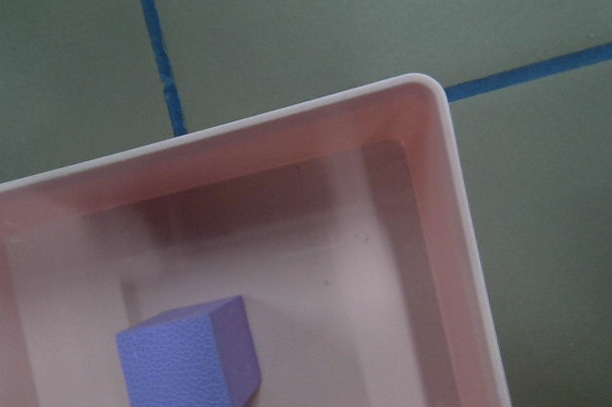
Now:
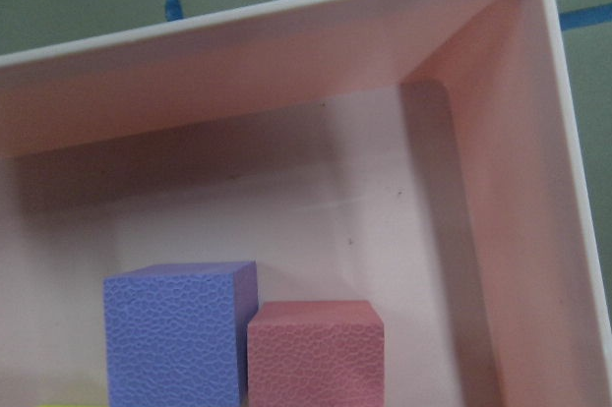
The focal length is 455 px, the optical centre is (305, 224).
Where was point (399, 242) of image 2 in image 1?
[369, 281]
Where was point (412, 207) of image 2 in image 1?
[378, 251]
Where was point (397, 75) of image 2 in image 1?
[354, 141]
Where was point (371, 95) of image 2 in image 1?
[337, 157]
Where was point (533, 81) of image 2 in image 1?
[441, 163]
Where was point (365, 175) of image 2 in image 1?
[336, 225]
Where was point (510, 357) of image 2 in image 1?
[465, 379]
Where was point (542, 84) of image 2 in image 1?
[445, 168]
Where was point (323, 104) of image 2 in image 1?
[297, 167]
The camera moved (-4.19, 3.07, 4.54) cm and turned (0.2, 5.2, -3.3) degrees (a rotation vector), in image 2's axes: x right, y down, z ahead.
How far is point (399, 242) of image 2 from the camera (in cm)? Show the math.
In image 1: (369, 281)
Lens distortion: small
Corrected for the turn = (369, 281) rotated by (-0.2, -5.2, 3.3) degrees = (324, 285)
Parallax in x = 324 - 399 = -75 px
Pixels from centre = 324 - 305 = 19 px
Depth = (focal length * move right - pixels from centre * move ahead) / parallax = (455 * (-4.19) - 19 * 4.54) / (-75) = (-1906.45 - 86.26) / (-75) = -1992.71 / (-75) = 26.6 cm
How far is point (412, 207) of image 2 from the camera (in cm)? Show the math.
In image 1: (378, 251)
Lens distortion: small
Corrected for the turn = (378, 251) rotated by (-0.2, -5.2, 3.3) degrees = (334, 255)
Parallax in x = 334 - 412 = -78 px
Pixels from centre = 334 - 305 = 29 px
Depth = (focal length * move right - pixels from centre * move ahead) / parallax = (455 * (-4.19) - 29 * 4.54) / (-78) = (-1906.45 - 131.66) / (-78) = -2038.11 / (-78) = 26.1 cm
